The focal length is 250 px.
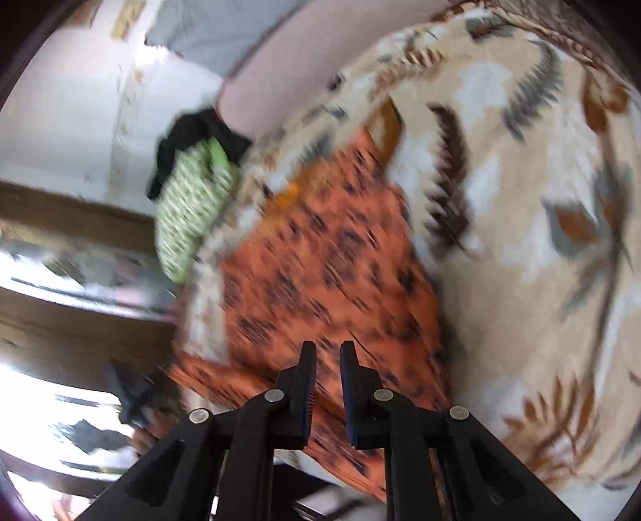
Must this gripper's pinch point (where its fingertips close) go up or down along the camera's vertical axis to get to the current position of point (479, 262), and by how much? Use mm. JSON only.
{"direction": "up", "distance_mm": 55}

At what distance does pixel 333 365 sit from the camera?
0.971ft

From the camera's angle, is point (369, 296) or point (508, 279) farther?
point (369, 296)

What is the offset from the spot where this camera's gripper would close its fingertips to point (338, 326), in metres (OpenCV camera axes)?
(0.017, 0.020, 0.179)

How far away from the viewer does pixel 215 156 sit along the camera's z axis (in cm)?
61.7

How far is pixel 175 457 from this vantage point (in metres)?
0.050

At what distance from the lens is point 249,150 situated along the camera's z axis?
587 mm

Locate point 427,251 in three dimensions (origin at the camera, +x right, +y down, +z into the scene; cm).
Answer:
(11.2, -3.3, 24.8)

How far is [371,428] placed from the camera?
66mm

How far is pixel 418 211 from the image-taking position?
0.264 meters

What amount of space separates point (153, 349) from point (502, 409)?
139.6 cm

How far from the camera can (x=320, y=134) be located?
41.4 cm

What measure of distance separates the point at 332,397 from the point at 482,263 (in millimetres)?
233

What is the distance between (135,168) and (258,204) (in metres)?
0.969

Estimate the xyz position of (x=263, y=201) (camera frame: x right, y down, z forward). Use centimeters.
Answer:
(-13.9, -18.2, 52.5)

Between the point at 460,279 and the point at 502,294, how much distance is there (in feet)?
0.154

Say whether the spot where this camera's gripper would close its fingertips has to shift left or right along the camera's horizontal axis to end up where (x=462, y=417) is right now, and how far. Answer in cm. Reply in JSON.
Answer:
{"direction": "right", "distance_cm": 4.3}

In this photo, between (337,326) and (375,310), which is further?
(337,326)

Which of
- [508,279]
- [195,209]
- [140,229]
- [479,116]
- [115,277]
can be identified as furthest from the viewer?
[140,229]

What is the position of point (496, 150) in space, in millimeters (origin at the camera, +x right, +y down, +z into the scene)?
(189, -144, 192)

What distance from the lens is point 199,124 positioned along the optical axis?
0.545 metres

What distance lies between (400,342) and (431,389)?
0.056 m

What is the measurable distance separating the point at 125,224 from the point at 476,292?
1.582 meters

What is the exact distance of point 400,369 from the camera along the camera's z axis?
0.220 m

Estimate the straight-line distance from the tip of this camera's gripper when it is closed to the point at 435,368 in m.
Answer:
0.133

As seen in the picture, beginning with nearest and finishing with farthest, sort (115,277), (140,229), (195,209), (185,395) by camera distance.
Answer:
(195,209) → (185,395) → (115,277) → (140,229)

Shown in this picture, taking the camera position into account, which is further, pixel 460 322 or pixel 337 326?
pixel 337 326
